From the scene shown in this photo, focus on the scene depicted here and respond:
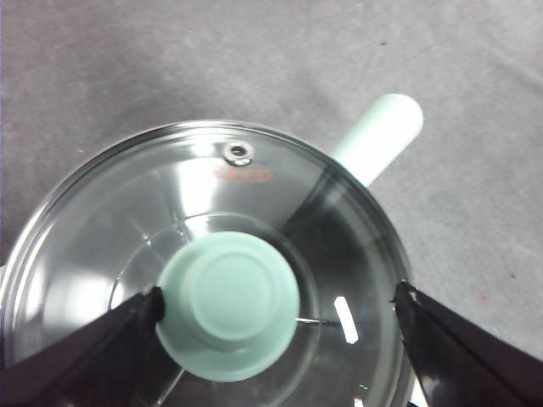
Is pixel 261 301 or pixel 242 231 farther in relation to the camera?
pixel 242 231

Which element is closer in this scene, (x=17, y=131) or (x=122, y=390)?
(x=122, y=390)

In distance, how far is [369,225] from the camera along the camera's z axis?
171 mm

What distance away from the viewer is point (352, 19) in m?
0.40

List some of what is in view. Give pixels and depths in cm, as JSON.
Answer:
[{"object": "knob", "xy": [227, 304], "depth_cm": 11.3}]

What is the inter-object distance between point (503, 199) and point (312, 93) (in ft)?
0.67

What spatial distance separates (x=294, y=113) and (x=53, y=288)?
9.98 inches

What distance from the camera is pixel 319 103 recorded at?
0.36m

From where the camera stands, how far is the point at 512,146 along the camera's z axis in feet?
1.26

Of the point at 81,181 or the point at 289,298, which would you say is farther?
the point at 81,181

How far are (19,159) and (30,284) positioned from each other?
193 millimetres

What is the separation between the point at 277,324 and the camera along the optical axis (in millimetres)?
119

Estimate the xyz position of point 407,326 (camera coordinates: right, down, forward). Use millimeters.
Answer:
(37, 35, 110)

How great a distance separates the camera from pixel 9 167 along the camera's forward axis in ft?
0.95

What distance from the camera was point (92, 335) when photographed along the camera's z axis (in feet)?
0.30

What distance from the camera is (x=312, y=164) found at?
0.565 feet

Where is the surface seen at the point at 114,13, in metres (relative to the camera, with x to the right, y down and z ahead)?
(-0.147, -0.171, 0.347)

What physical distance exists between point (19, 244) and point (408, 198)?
0.29 m
